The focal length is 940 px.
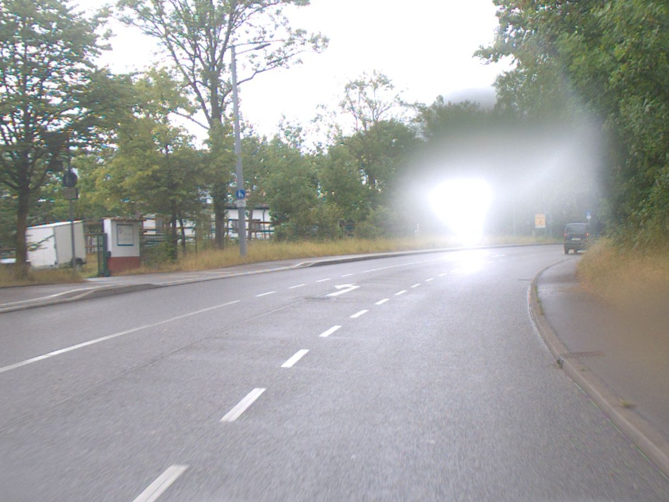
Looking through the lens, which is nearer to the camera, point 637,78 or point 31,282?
point 637,78

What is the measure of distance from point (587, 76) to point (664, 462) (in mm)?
11720

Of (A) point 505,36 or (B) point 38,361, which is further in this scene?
(A) point 505,36

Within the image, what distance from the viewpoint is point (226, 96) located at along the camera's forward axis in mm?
44011

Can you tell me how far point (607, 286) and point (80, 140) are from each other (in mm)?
13353

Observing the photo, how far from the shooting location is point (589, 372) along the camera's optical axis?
952 cm

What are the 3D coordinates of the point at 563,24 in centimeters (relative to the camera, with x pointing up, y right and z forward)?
(443, 470, 1890)

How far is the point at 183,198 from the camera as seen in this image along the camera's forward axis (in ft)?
117

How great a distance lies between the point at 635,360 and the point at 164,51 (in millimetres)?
32368

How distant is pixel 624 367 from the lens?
31.1 ft

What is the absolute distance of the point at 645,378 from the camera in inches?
346

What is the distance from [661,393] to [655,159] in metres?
10.3

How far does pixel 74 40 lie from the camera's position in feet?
75.6

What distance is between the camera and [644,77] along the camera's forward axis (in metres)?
14.1

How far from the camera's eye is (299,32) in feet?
145

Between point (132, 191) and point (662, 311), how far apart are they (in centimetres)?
2693

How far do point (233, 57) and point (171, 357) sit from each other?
30673 millimetres

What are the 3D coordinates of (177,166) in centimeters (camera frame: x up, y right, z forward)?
(304, -590, 3574)

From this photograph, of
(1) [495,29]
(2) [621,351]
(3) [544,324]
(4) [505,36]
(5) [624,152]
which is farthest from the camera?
(4) [505,36]

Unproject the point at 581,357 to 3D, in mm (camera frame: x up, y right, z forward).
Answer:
(-1172, 2831, 10624)

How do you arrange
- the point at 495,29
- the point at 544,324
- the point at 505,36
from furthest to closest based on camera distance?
1. the point at 505,36
2. the point at 495,29
3. the point at 544,324

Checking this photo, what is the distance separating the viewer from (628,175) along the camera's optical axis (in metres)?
20.0

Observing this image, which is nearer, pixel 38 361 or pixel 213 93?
pixel 38 361
